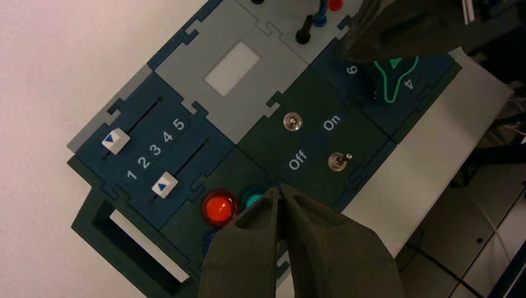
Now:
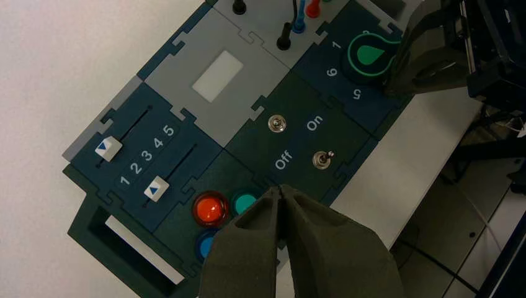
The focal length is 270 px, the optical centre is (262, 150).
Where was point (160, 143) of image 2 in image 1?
[170, 137]
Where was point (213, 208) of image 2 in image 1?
[222, 207]
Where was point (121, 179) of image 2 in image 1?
[128, 173]
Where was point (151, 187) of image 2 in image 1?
[159, 183]
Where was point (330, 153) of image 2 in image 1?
[348, 156]
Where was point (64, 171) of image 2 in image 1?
[69, 163]
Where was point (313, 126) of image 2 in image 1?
[330, 126]
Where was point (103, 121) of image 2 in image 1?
[110, 111]
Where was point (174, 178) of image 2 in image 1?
[183, 174]
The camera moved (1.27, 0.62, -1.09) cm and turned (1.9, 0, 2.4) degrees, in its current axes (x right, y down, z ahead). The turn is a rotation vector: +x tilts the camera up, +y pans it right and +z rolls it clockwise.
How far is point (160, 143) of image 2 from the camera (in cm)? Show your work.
Same point in image 1: (170, 137)
Lens distortion: small
With the camera's turn undone = (170, 137) rotated by (-1.9, 0, -2.4) degrees = (170, 150)
Disparity in x = 170 - 160 = 10 px
Pixels from centre = 170 - 262 = -92 px
Depth = (focal length · move right - pixels from centre · move ahead) / disparity = (270 · 1.27 - (-92) · (-1.09)) / 10 = (342.9 - 100.28) / 10 = 242.62 / 10 = 24.3 cm
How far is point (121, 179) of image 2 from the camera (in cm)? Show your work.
Same point in image 1: (128, 173)
Lens distortion: small
With the camera's turn undone = (128, 173) rotated by (-1.9, 0, -2.4) degrees = (129, 188)
Disparity in y = 188 - 179 = 9 px, too small to triangulate
Depth ≈ 24.5 cm
